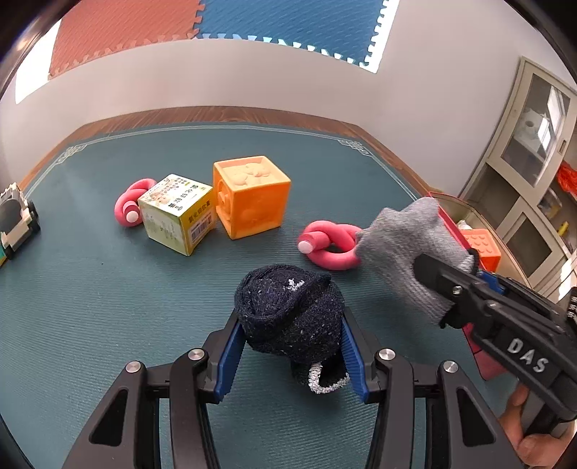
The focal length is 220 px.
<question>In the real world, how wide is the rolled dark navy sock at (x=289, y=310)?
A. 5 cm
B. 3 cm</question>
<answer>A. 5 cm</answer>
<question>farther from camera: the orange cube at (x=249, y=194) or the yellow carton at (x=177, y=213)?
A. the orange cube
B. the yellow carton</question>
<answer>A. the orange cube</answer>
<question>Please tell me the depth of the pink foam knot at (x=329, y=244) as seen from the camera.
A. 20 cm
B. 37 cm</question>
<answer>A. 20 cm</answer>
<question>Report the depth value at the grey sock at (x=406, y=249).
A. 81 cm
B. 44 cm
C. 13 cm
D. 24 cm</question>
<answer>C. 13 cm</answer>
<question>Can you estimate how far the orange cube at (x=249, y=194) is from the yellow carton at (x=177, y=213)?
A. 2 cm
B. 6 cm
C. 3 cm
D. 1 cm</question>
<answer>B. 6 cm</answer>
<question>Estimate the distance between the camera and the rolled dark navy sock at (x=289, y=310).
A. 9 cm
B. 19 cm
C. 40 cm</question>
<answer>A. 9 cm</answer>
